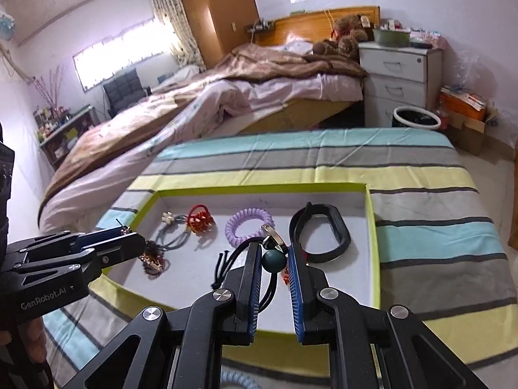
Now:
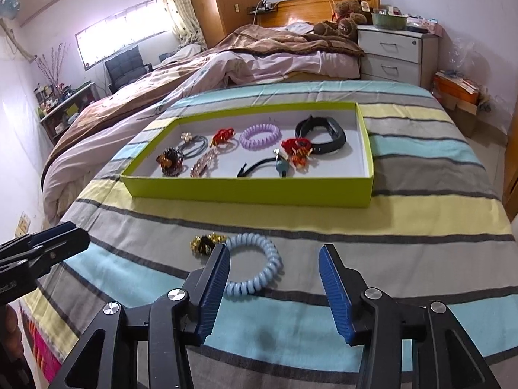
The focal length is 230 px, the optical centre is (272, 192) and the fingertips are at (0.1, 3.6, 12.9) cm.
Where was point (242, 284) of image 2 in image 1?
out of view
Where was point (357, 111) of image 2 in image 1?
[366, 195]
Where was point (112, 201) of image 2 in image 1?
[98, 288]
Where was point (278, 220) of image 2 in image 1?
[267, 357]
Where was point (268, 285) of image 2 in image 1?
out of view
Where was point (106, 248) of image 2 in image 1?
[98, 347]
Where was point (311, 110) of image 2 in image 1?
[309, 193]
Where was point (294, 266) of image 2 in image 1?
out of view
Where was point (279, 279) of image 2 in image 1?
out of view
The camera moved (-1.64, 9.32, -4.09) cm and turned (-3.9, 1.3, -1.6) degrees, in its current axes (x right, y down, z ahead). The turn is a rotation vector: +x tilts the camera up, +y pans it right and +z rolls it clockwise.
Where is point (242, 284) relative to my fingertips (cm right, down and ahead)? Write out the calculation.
Match in image 1: out of view, so can't triangulate
Estimated depth ≈ 14.7 cm
Right of the camera ≈ -2.0 cm
Down from the camera ≈ 6.2 cm
From the fingertips = (right, down, depth) − fingertips = (-2.0, 6.2, 14.7) − (0.1, 3.6, 12.9) = (-2.1, 2.6, 1.8) cm
Would closing now pinch that exact spot? no
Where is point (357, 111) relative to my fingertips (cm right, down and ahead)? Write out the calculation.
Match in image 1: (366, 195)
Lens distortion: too large to triangulate
Estimated depth ≈ 26.1 cm
Right of the camera ≈ 10.7 cm
Down from the camera ≈ -10.1 cm
From the fingertips = (right, down, depth) − fingertips = (10.7, -10.1, 26.1) − (0.1, 3.6, 12.9) = (10.6, -13.7, 13.2) cm
Would closing now pinch that exact spot? no
